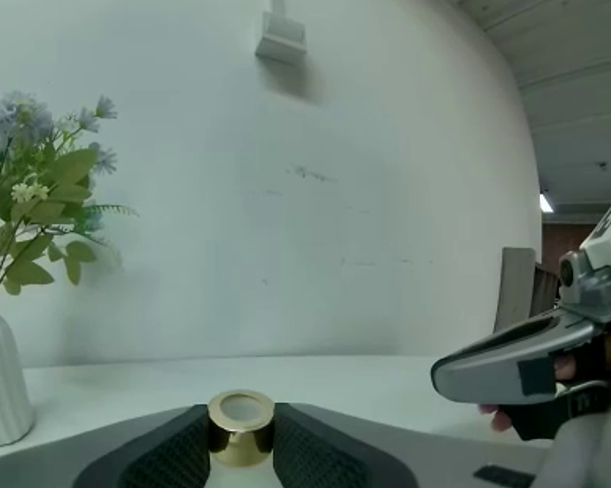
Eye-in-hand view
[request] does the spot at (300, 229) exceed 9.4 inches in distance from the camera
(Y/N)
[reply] Y
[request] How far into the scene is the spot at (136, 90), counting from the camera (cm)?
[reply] 27.7 centimetres
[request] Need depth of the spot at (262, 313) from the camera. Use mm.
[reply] 358 millimetres
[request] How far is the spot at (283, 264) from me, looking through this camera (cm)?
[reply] 38.3 centimetres
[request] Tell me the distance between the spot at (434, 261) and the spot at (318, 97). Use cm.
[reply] 46.0 centimetres
